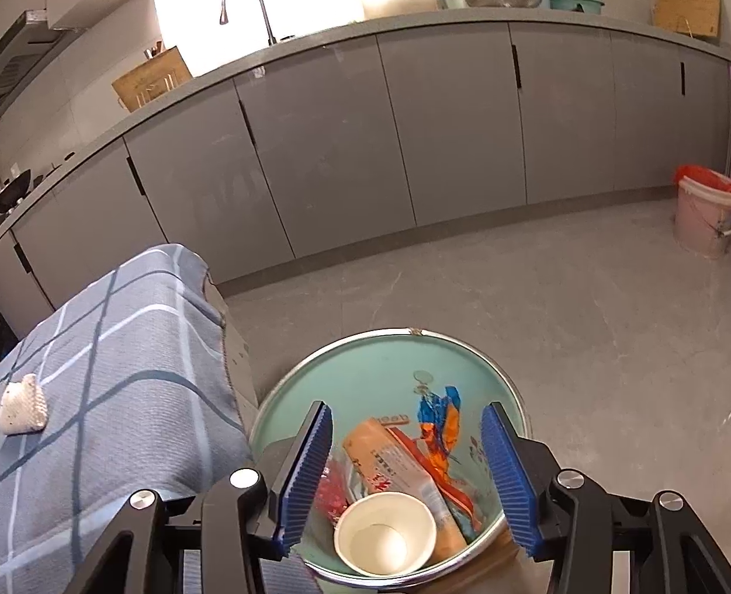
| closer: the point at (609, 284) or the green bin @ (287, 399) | the green bin @ (287, 399) |
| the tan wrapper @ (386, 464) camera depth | 30.1 centimeters |
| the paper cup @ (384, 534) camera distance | 22.1 centimeters |
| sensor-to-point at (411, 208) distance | 115.0 centimeters |
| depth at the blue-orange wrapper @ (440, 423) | 30.9 centimeters |
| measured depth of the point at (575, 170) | 107.6 centimeters |
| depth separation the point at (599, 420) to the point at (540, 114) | 40.4 centimeters |
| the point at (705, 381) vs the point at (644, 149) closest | the point at (705, 381) |
